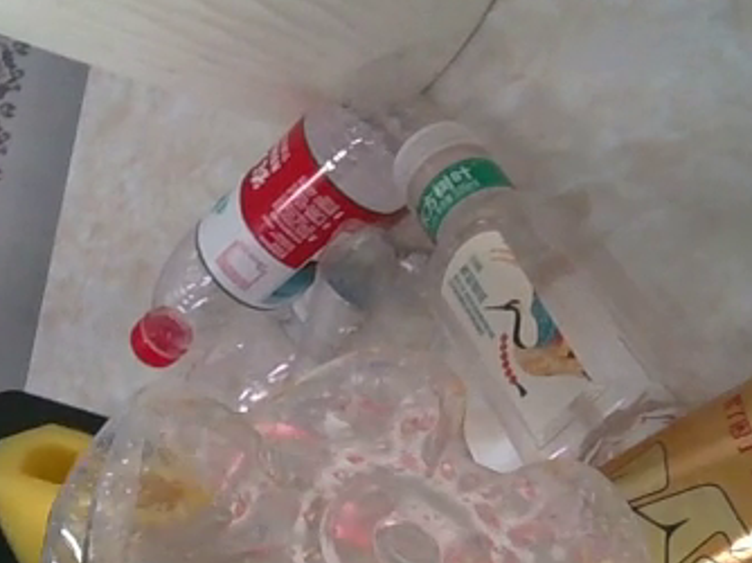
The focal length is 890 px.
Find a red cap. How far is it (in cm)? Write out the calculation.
Location: (163, 334)
Edge pixels: (139, 359), (182, 316)
Size in pixels = √((182 - 139)² + (359 - 316)²) = 61 px
Physical size ≈ 3.5 cm
Depth = focal length · physical size / size in pixels = 890 · 3.5 / 61 = 51.1 cm
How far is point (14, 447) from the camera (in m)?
0.181
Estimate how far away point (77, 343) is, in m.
0.685
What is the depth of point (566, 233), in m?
0.362
